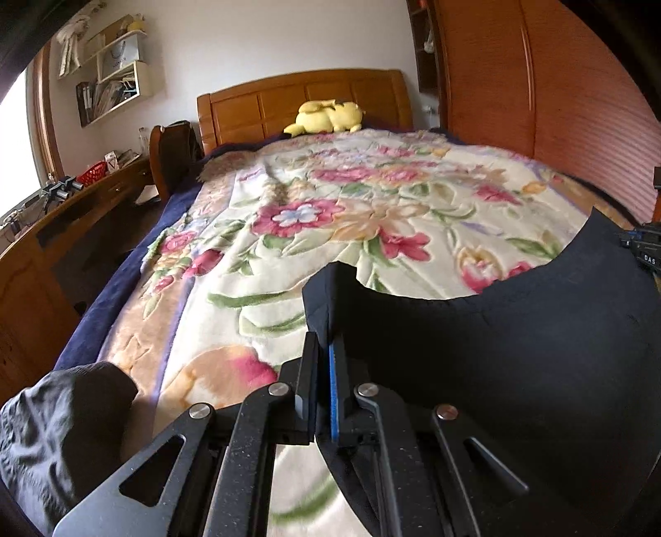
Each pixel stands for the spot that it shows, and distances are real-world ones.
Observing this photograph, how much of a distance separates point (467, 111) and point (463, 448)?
5.066 ft

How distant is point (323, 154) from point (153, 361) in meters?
1.033

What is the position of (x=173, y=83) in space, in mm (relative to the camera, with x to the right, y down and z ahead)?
(-990, -1278, 1078)

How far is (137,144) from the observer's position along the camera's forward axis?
123.7cm

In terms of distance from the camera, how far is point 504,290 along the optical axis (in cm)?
26.3

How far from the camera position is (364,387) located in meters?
0.077

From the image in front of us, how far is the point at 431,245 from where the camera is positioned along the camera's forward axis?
1.284 feet

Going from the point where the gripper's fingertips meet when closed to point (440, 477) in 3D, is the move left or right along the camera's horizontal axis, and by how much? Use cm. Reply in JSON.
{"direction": "right", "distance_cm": 3.2}

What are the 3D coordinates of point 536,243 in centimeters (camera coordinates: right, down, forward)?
(40.5, -6.6, 35.7)

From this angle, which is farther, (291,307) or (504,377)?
(291,307)

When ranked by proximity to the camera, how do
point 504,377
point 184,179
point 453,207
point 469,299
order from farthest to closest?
point 184,179, point 453,207, point 469,299, point 504,377

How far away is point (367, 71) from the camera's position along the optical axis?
4.141 ft

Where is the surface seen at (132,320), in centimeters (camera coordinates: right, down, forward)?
(-31.8, 7.2, 33.3)

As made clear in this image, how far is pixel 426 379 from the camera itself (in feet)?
0.624

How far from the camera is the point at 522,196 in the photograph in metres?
0.512

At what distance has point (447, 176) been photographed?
2.177ft

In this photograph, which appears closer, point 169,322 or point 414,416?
point 414,416

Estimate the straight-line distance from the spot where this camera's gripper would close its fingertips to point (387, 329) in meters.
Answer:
0.112

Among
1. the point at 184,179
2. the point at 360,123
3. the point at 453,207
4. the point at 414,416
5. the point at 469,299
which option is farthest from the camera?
the point at 360,123

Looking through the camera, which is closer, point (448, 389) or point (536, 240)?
point (448, 389)

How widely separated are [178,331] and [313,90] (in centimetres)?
158.6

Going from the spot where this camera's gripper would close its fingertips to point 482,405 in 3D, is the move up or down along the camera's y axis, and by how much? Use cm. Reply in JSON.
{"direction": "down", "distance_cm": 7.3}

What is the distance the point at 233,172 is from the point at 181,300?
2.716 feet

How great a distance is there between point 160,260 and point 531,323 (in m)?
0.662

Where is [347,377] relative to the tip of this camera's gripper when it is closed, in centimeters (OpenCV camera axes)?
(0.8, 0.0, -4.6)

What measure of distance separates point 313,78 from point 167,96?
0.977 meters

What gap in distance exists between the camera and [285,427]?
0.065 metres
